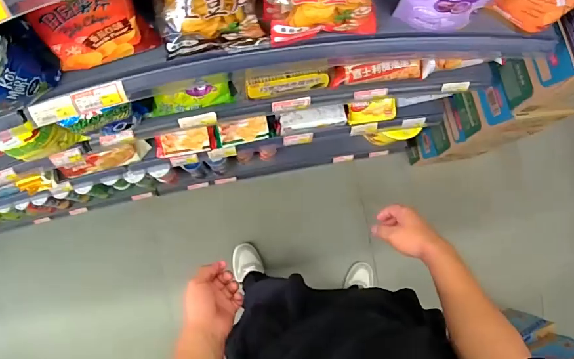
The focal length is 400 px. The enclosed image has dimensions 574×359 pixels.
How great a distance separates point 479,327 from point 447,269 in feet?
0.354

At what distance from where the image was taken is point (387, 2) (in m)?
0.556

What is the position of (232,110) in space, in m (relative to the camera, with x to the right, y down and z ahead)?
(-0.105, -0.135, 0.775)

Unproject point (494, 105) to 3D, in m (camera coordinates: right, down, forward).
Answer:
(0.497, -0.188, 0.867)

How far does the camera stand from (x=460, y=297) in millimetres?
481

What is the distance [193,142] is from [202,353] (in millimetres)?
579

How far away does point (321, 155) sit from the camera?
1.345m

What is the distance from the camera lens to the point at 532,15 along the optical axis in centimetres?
50.7

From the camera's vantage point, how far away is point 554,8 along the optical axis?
479 mm

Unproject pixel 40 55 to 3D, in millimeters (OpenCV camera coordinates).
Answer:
(-329, -176, 454)

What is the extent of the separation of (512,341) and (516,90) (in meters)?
0.584

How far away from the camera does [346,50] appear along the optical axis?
679mm

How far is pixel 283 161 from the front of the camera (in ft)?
4.367

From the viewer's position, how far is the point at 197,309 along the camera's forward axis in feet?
1.757

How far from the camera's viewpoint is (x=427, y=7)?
0.492 m

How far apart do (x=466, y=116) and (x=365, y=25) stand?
61.5 cm
